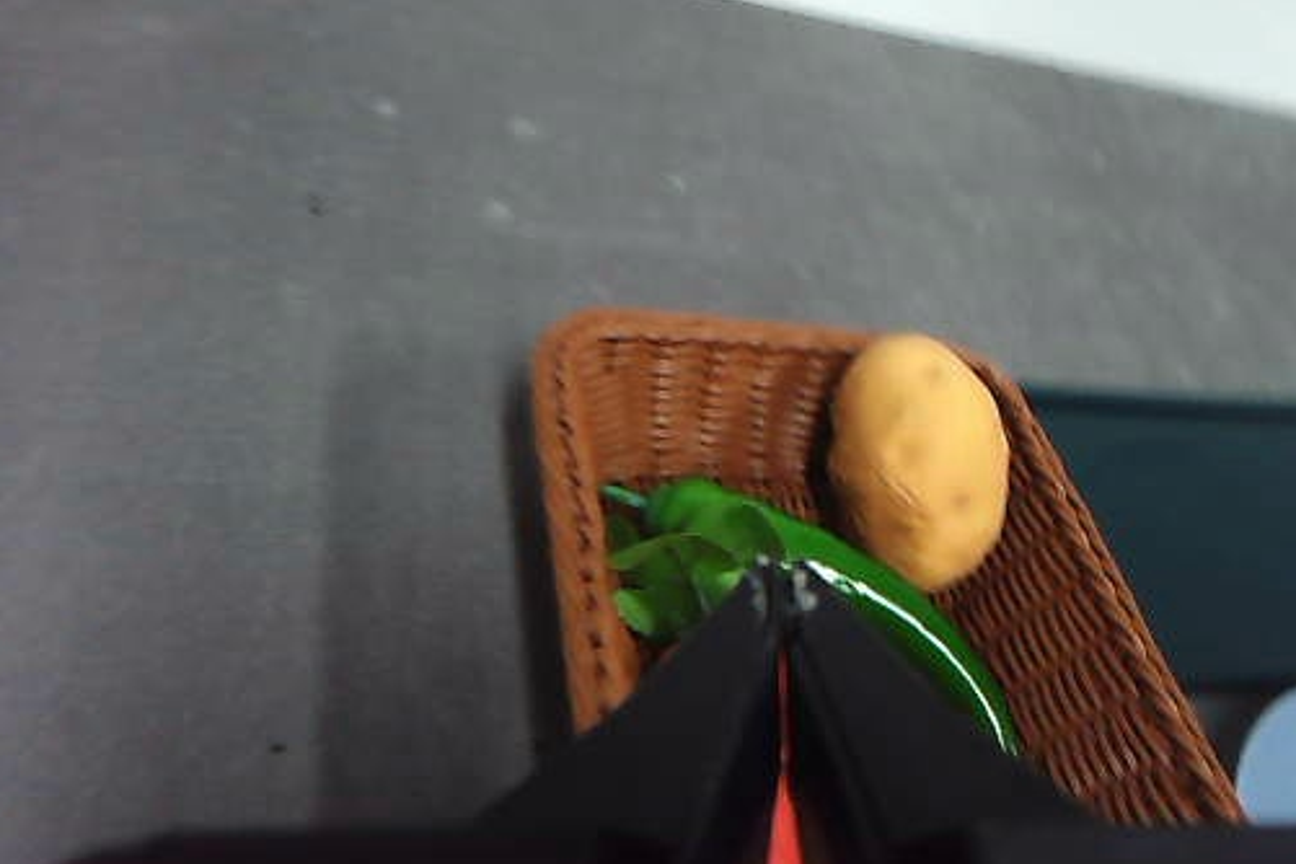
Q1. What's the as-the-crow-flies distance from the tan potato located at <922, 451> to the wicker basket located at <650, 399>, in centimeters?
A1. Roughly 10.0 cm in a straight line.

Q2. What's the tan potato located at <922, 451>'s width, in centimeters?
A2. Around 6.4 cm across.

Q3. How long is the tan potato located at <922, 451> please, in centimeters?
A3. close to 9.1 cm

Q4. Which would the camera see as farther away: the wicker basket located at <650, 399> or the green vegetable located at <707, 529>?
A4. The wicker basket is deeper.

